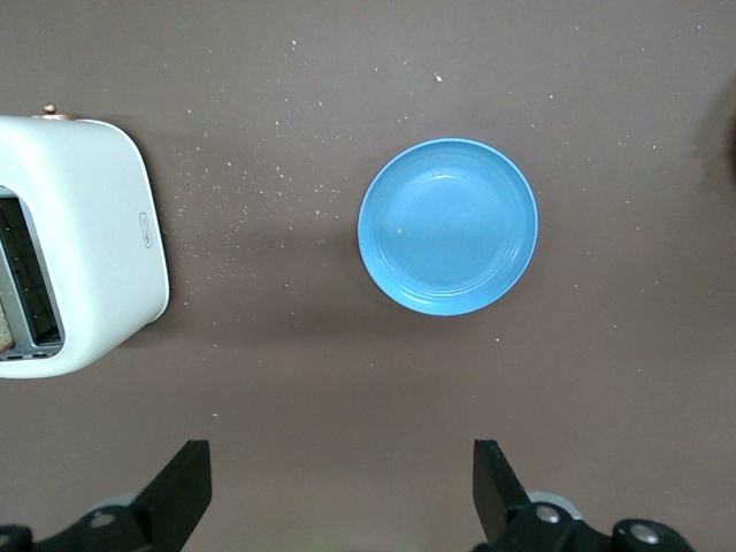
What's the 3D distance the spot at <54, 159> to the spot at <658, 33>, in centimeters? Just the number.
58.1
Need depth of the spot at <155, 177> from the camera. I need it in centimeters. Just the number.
50.0
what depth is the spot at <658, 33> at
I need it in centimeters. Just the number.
45.5
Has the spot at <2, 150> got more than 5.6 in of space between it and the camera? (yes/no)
yes
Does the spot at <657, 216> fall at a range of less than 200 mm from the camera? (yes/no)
no
